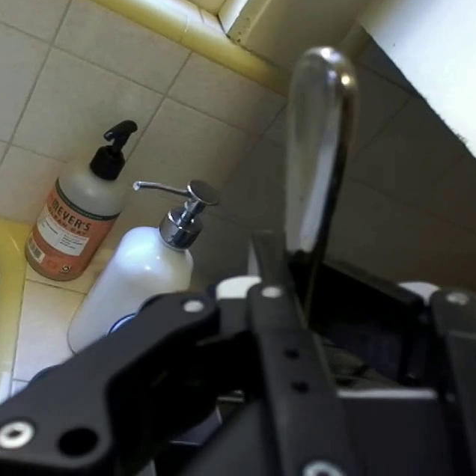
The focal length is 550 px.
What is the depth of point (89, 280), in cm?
57.6
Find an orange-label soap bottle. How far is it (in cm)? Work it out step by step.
Position in the image: (81, 211)
Opposite edges: (57, 180), (117, 216)
Size in the image = sqrt((117 - 57)^2 + (216 - 180)^2) = 70 px
True size: about 6.4 cm
Depth = focal length * true size / size in the image = 550 * 6.4 / 70 = 50.3 cm
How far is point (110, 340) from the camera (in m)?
0.11
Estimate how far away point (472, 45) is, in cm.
36.3
